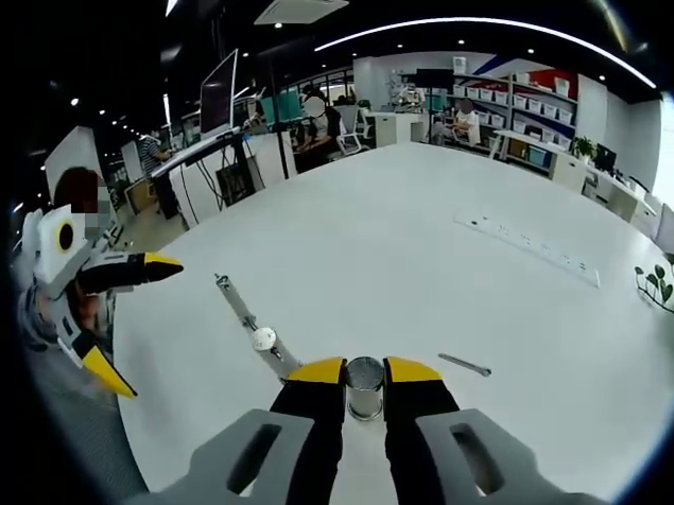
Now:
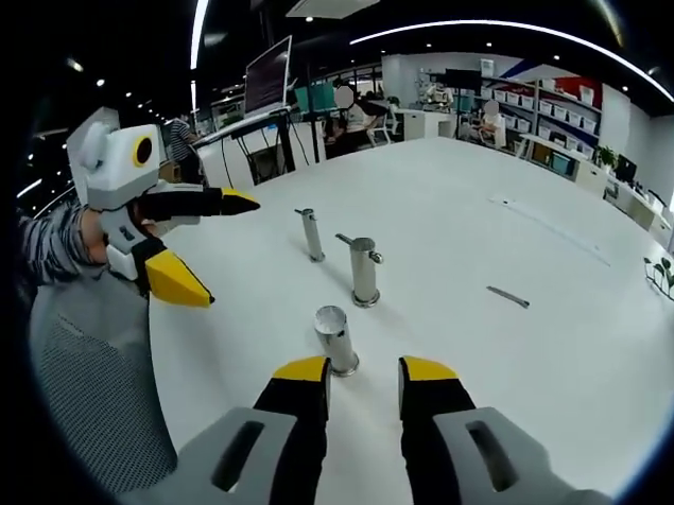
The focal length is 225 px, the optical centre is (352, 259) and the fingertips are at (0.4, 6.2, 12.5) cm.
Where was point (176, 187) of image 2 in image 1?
[106, 258]
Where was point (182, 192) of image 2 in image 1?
[110, 265]
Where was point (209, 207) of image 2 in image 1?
[137, 275]
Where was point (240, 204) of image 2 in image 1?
[164, 268]
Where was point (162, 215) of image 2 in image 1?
[101, 287]
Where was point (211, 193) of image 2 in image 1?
[134, 263]
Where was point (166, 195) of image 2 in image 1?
[98, 269]
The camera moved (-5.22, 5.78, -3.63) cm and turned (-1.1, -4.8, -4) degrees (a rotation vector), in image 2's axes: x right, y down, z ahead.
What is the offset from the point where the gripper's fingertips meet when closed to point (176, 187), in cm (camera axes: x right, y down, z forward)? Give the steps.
Same point in image 1: (106, 258)
Lens distortion: too large to triangulate
Estimated depth ~ 17.1 cm
Right of the camera ~ -18.2 cm
Down from the camera ~ -7.5 cm
Offset = (right, down, depth) - fingertips = (-18.2, -7.5, 17.1) - (0.4, 6.2, 12.5) = (-18.6, -13.7, 4.6) cm
Between the fingers? no
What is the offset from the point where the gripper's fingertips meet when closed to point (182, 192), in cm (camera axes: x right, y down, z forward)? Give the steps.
Same point in image 1: (110, 265)
Lens distortion: too large to triangulate
Estimated depth ~ 17.1 cm
Right of the camera ~ -17.2 cm
Down from the camera ~ -6.7 cm
Offset = (right, down, depth) - fingertips = (-17.2, -6.7, 17.1) - (0.4, 6.2, 12.5) = (-17.6, -12.9, 4.6) cm
Between the fingers? no
